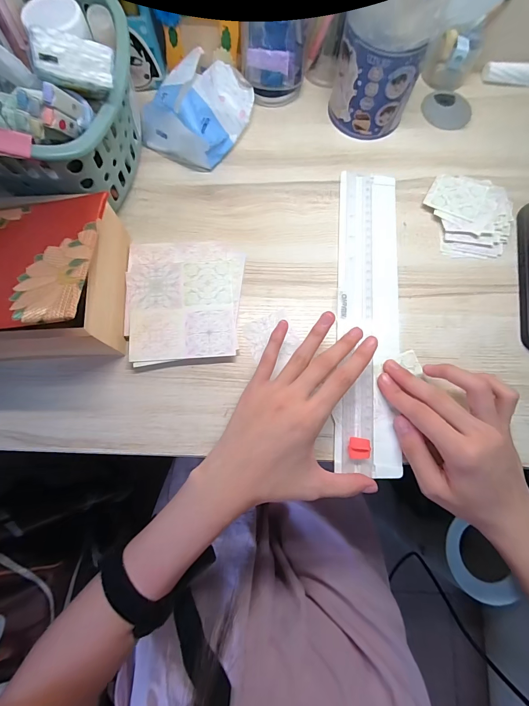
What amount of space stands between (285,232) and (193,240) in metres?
0.100

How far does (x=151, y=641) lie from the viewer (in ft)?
1.196

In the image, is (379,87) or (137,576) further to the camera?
(379,87)

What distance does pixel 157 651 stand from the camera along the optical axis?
1.152 feet

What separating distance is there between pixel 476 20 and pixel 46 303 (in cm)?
53.7

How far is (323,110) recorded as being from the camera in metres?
0.399

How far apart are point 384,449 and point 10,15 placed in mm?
494

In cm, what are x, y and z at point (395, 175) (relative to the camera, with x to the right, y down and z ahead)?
(14.8, -20.1, 36.9)

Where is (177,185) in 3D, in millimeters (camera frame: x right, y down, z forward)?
(-99, -191, 373)

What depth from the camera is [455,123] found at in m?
0.395

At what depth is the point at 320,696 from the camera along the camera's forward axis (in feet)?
1.057

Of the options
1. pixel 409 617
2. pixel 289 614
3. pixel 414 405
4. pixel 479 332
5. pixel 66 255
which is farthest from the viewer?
pixel 409 617

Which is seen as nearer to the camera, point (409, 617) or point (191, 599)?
point (191, 599)

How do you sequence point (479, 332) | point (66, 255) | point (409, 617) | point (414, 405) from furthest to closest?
point (409, 617)
point (479, 332)
point (414, 405)
point (66, 255)

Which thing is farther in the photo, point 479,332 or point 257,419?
point 479,332

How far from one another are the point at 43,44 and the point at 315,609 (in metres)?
0.589

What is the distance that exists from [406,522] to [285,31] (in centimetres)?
101.5

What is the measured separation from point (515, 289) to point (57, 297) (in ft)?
1.381

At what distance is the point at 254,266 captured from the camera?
343mm

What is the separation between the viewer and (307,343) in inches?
11.54

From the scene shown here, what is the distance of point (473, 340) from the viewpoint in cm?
32.5

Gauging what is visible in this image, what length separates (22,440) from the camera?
305mm

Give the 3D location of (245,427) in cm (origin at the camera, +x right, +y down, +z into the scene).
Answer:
(-1.5, 6.1, 26.5)
